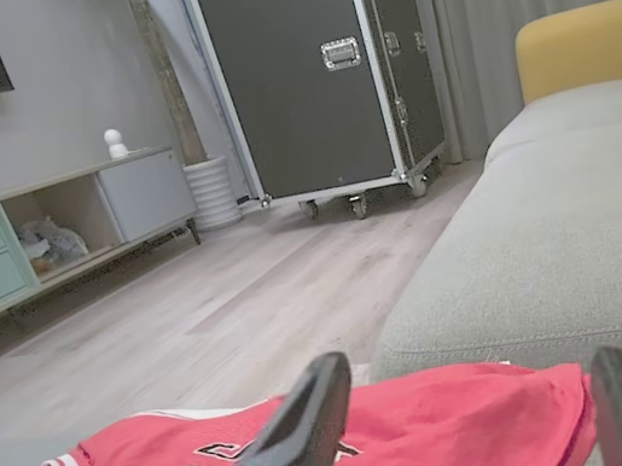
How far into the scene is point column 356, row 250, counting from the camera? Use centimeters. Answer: Maybe 227.3 cm.
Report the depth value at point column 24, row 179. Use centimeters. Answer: Looks like 287.7 cm.
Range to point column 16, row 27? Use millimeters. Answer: Looks like 3014 mm.
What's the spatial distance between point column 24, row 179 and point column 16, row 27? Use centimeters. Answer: Somewhere around 66.4 cm.
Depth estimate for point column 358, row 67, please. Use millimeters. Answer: Estimated at 2569 mm.
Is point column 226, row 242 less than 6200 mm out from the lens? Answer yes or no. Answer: Yes
